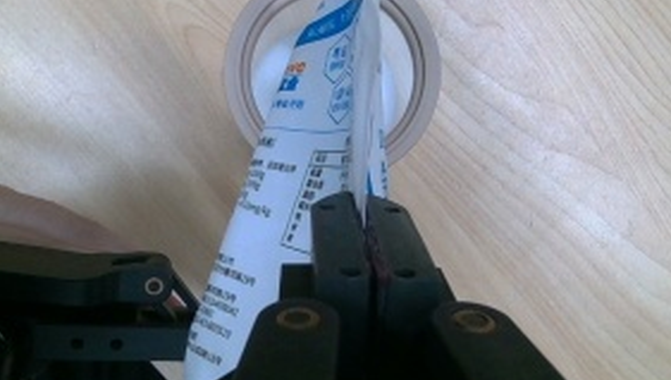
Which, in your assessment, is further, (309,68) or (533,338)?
(533,338)

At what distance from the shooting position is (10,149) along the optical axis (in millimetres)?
276

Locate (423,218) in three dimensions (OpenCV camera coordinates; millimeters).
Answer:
(49, 16, 290)

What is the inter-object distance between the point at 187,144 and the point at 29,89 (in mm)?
90

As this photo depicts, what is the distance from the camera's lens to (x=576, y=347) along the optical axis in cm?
29.9

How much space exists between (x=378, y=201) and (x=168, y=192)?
19.1 centimetres

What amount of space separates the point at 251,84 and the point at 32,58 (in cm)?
15.7

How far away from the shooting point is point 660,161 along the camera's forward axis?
11.66 inches

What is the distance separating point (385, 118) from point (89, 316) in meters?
0.120

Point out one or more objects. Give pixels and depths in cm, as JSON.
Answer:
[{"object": "pouch", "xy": [321, 113], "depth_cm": 15.5}]

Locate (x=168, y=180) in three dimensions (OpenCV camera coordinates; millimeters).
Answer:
(-92, -5, 282)

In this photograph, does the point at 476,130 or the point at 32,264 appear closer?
the point at 32,264

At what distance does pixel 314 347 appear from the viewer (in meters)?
0.066

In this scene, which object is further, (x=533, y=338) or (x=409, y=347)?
(x=533, y=338)

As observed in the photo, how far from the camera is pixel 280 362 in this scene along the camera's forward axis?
0.206 ft

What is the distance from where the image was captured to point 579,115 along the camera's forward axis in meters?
0.292

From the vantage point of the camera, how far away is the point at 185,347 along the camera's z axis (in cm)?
14.3

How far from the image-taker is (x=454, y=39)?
28.6 centimetres
